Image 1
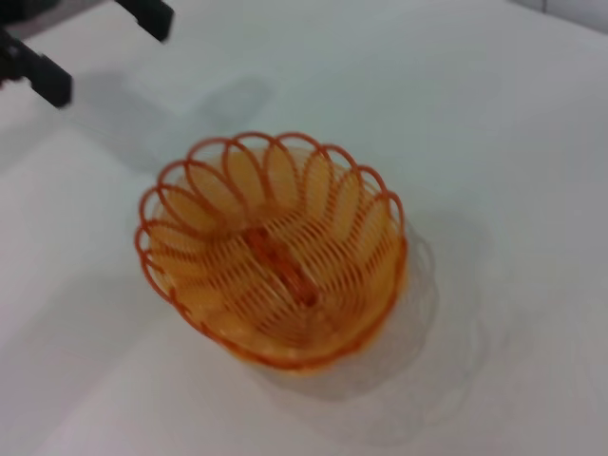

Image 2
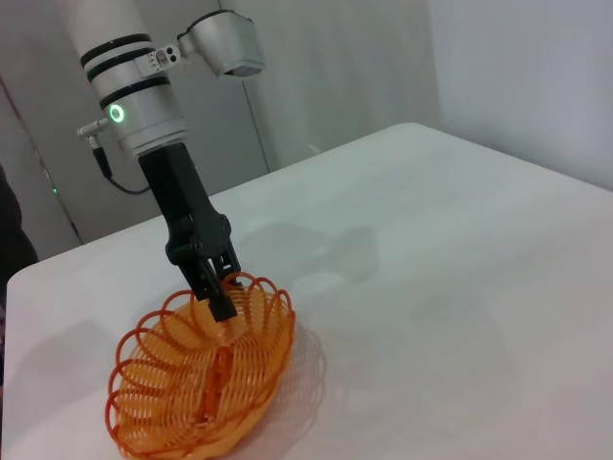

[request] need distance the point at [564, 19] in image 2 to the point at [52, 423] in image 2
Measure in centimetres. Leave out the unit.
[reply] 61.7
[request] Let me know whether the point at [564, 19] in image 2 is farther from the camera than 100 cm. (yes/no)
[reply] No.
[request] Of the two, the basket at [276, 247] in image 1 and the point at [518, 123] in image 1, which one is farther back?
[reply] point at [518, 123] in image 1
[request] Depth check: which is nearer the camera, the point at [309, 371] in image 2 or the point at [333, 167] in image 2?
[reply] point at [309, 371] in image 2
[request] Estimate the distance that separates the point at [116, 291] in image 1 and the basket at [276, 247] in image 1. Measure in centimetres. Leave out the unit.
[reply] 12.2
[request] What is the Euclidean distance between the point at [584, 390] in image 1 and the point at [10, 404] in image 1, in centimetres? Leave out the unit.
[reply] 32.1
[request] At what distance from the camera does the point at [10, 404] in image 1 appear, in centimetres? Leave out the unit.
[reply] 34.6
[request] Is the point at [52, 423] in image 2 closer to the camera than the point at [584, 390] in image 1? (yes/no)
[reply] No.
